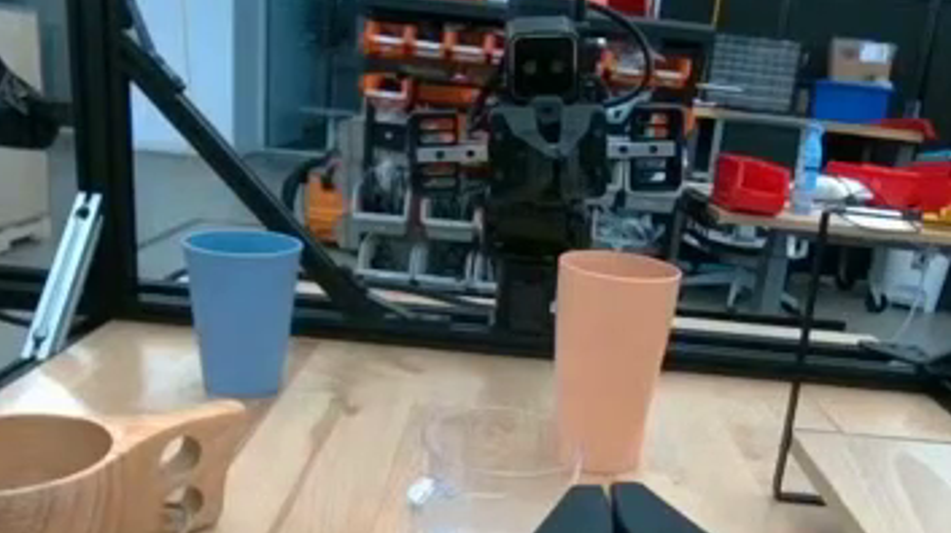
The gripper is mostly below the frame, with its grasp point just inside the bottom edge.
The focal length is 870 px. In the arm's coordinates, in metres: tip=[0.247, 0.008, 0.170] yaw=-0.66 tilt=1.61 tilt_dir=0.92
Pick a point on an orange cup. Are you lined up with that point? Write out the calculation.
Orange cup: at (618, 286)
Spot straight below the gripper: below the picture
Error right in the picture ≈ 0.050 m
Error up in the picture ≈ 0.395 m
Picture right, in the arm's axes = (cos(yaw), sin(yaw)) = (cos(-0.66), sin(-0.66)) = (0.790, -0.613)
Picture up, in the arm's axes = (-sin(yaw), cos(yaw)) = (0.613, 0.790)
Move = error right · picture right + error up · picture up = 0.050 · (0.790, -0.613) + 0.395 · (0.613, 0.790) = (0.282, 0.281) m
Goal = tip + move = (0.247, 0.008) + (0.282, 0.281) = (0.529, 0.289) m
Distance to move = √(0.282² + 0.281²) = 0.398 m
Lined up (within 0.02 m)? 0.398 ≥ 0.02, so no
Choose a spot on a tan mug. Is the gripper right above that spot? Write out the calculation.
Tan mug: at (33, 496)
Spot straight below the gripper: below the picture
Error right in the picture ≈ -0.193 m
Error up in the picture ≈ 0.207 m
Picture right, in the arm's axes = (cos(yaw), sin(yaw)) = (cos(-0.66), sin(-0.66)) = (0.790, -0.613)
Picture up, in the arm's axes = (-sin(yaw), cos(yaw)) = (0.613, 0.790)
Move = error right · picture right + error up · picture up = -0.193 · (0.790, -0.613) + 0.207 · (0.613, 0.790) = (-0.026, 0.282) m
Goal = tip + move = (0.247, 0.008) + (-0.026, 0.282) = (0.221, 0.290) m
Distance to move = √((-0.026)² + 0.282²) = 0.283 m
Lined up (within 0.02 m)? 0.283 ≥ 0.02, so no
